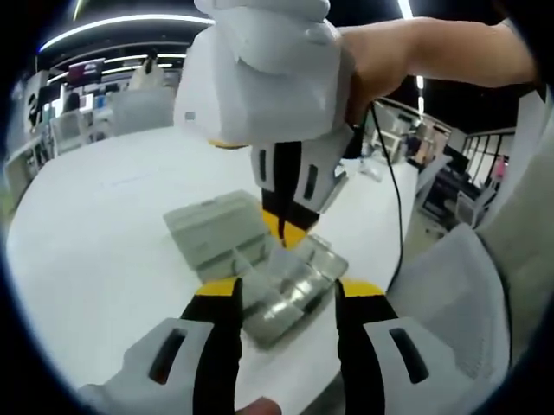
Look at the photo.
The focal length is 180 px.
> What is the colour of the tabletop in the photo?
The tabletop is white.
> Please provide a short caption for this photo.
Grippers working at an open compartment box
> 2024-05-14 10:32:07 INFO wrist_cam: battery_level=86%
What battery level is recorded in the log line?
86%
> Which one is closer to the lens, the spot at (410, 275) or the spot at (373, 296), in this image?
the spot at (373, 296)
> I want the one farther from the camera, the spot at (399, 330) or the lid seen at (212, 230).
the lid seen at (212, 230)
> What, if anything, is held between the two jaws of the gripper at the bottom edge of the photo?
The jaws are apart and do not appear to be holding anything.
